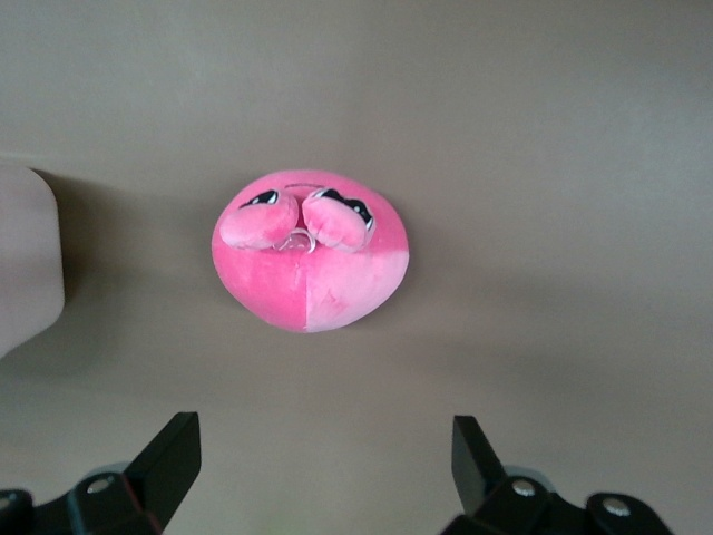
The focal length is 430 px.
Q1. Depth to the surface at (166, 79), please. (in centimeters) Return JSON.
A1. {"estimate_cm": 45.6}

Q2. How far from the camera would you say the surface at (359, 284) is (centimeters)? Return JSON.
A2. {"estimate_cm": 38.2}

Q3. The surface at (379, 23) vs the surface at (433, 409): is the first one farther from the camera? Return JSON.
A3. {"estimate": false}

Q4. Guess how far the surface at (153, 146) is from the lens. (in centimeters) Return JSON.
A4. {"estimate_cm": 47.3}

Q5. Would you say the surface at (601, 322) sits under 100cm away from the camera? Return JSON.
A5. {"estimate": true}

